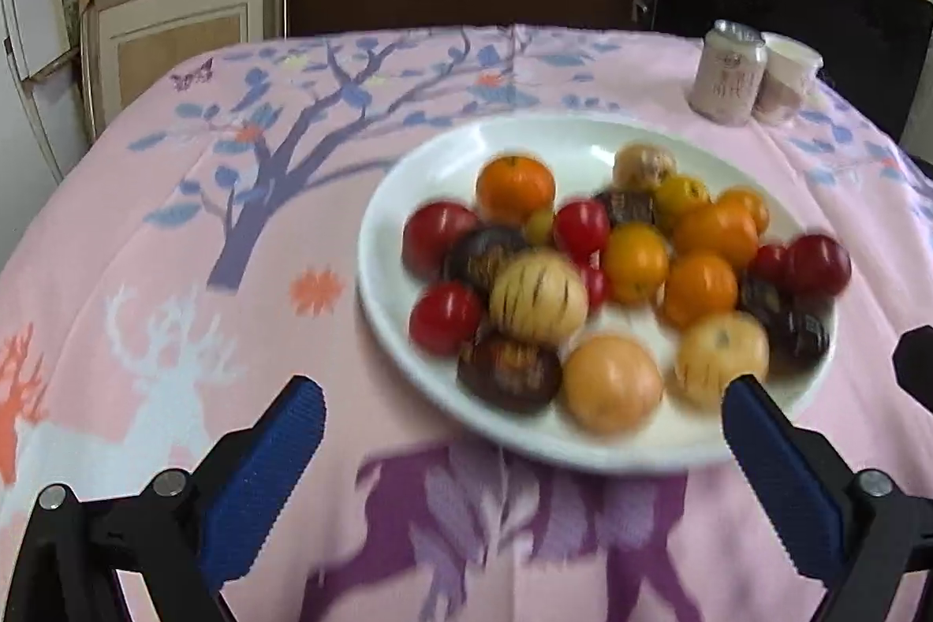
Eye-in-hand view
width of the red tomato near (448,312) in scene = 2.7 centimeters
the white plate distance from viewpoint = 33.5 centimeters
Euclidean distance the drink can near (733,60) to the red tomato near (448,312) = 36.3 centimeters
